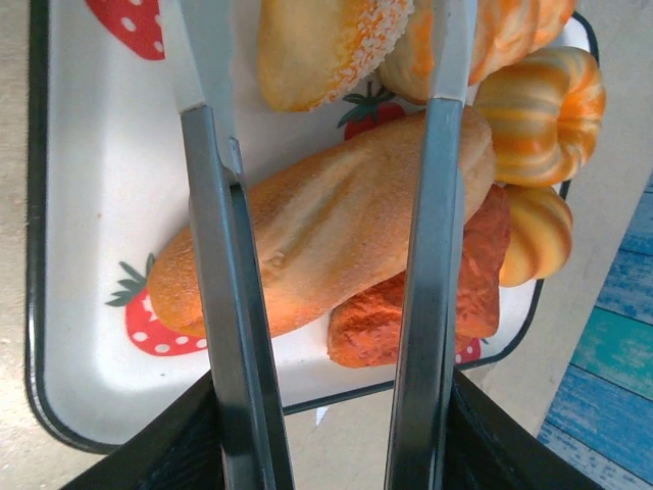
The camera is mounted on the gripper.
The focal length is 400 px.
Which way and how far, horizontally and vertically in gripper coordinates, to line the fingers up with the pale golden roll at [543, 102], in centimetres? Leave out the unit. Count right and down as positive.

(12.1, -3.9)

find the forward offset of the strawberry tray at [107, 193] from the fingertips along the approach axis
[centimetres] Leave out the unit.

7.7

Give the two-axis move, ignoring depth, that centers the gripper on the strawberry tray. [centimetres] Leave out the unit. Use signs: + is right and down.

(-8.9, -1.8)

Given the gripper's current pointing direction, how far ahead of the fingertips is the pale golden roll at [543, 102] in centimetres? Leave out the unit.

17.3

